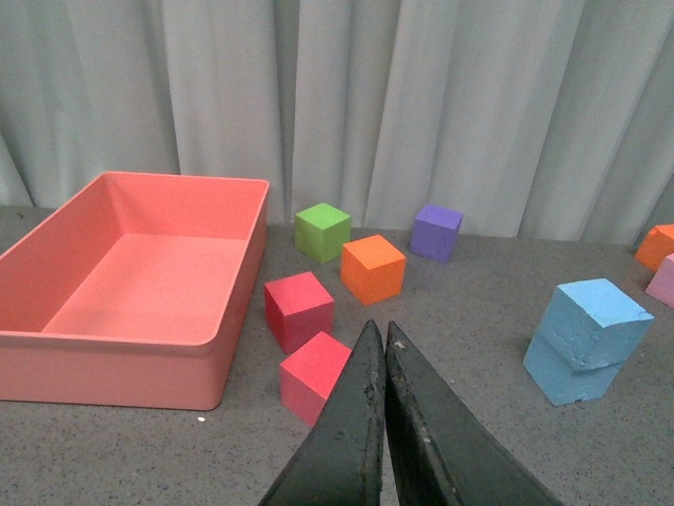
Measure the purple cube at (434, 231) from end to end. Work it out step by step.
Real size ≈ 8.1 cm
Opposite edges: (428, 257), (441, 207)
Size in pixels = √((441 - 428)² + (257 - 207)²) = 52 px
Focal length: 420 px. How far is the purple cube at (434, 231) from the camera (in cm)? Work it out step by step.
Distance = focal length · real size / size in pixels = 420 · 8.1 / 52 = 65.4 cm
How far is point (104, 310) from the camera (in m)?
0.512
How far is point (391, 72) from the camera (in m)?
0.572
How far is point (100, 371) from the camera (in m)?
0.364
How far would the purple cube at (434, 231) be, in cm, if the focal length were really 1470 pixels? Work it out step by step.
Distance = focal length · real size / size in pixels = 1470 · 8.1 / 52 = 229.0 cm
